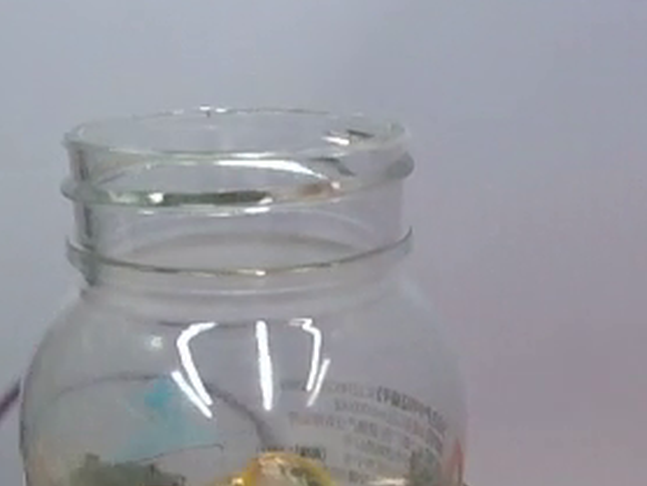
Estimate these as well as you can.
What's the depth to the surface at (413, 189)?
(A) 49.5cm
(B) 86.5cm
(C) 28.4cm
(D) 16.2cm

B

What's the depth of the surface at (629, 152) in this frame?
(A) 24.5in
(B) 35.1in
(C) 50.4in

B

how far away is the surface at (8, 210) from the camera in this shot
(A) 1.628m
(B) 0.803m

B

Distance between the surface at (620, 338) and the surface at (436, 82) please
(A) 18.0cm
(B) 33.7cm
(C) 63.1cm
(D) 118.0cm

B

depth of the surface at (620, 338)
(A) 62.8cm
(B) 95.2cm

B

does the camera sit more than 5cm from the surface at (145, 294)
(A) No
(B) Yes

B

